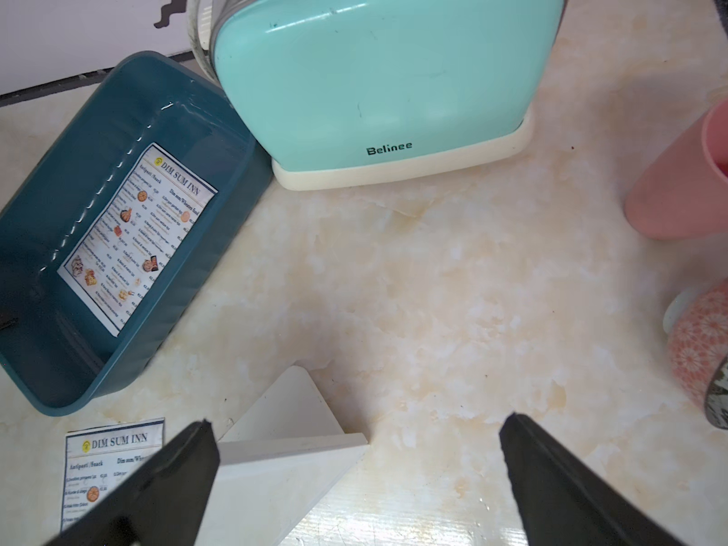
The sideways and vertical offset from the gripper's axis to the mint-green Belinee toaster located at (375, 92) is zero inches to the right and four inches up.
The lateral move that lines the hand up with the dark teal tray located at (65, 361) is fourteen inches to the left.
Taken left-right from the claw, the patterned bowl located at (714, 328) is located nine inches to the right.
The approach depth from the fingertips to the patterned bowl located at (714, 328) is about four inches.
